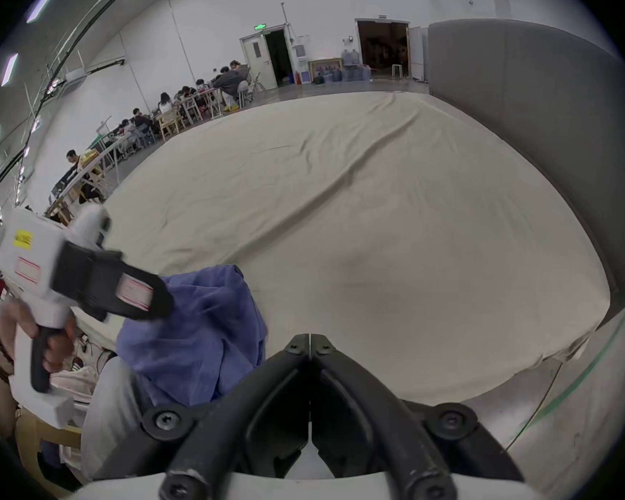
Which one is closer up, the point at <181, 107> or the point at <377, 314>? Answer: The point at <377, 314>
What is the depth value of the point at <297, 209>? Roughly is fine. Answer: Approximately 37 centimeters
What's the camera depth reading for the point at <422, 160>? Roughly is fine. Answer: Approximately 42 centimeters
